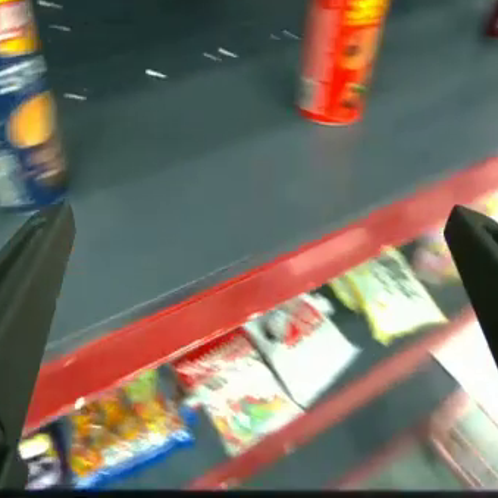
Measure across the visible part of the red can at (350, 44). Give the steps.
Actual size ≈ 7.0 cm
Opposite edges: (305, 38), (378, 49)
Size in the image = sqrt((378 - 305)^2 + (49 - 38)^2) = 74 px
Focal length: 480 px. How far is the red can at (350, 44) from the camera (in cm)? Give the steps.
Distance = focal length * actual size / size in the image = 480 * 7.0 / 74 = 45.4 cm
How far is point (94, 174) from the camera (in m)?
0.455
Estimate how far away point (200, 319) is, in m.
0.361
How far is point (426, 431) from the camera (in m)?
1.089
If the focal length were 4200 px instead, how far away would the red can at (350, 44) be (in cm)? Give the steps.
Distance = focal length * actual size / size in the image = 4200 * 7.0 / 74 = 397.3 cm
